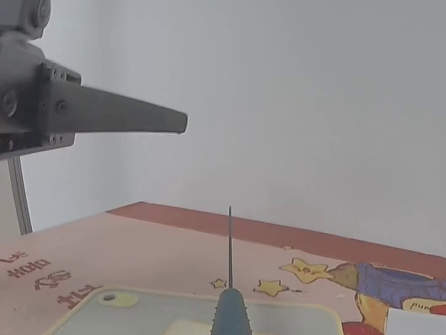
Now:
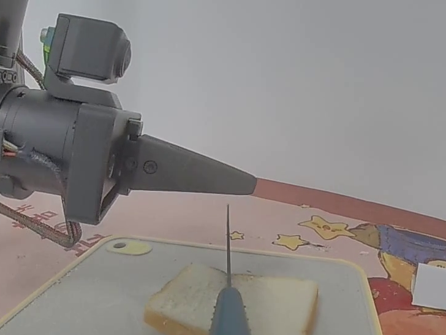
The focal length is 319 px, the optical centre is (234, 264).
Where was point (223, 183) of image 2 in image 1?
moved
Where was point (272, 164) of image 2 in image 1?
[256, 204]
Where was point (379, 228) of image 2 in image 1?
[358, 267]
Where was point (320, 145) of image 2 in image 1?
[301, 186]
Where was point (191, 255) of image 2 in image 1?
[176, 306]
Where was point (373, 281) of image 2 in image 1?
[347, 325]
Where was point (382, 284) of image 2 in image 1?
[356, 329]
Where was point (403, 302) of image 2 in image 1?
out of view
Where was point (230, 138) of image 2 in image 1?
[215, 180]
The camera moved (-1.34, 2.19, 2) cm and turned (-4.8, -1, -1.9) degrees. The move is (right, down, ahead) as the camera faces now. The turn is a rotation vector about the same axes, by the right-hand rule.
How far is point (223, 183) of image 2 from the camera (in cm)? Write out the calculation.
Match in image 1: it moved, so can't triangulate
Depth ≈ 17.1 cm
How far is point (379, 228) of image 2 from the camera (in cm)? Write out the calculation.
Match in image 1: (358, 267)
Lens distortion: too large to triangulate
Depth ≈ 38.2 cm
